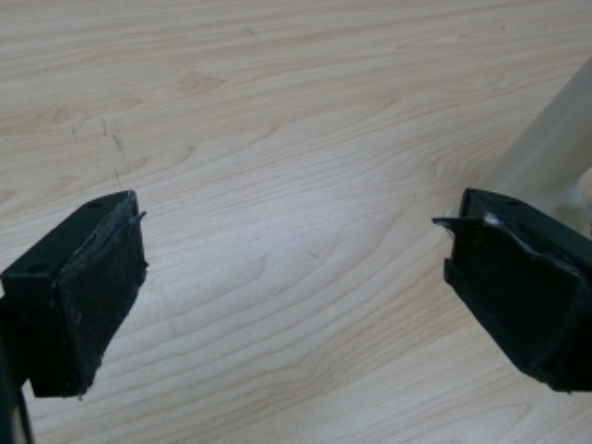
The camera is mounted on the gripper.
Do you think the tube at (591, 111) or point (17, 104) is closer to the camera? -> The tube at (591, 111)
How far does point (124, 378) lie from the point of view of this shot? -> 0.196 metres
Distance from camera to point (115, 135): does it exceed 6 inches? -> Yep
